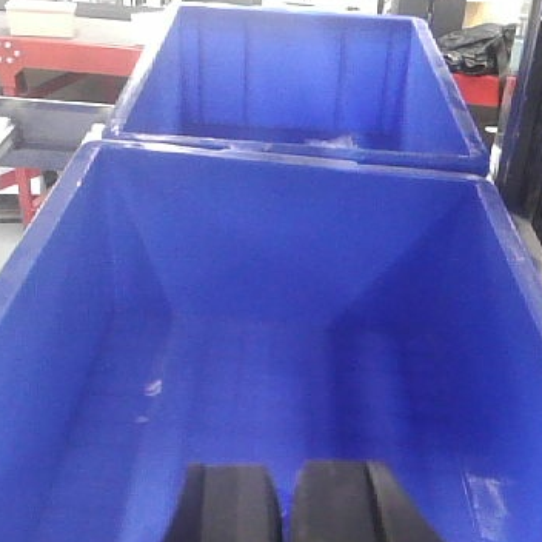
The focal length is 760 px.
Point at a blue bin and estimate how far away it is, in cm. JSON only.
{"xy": [342, 86], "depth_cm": 107.3}
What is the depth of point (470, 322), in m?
0.62
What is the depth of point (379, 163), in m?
0.68
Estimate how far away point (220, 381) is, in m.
0.67
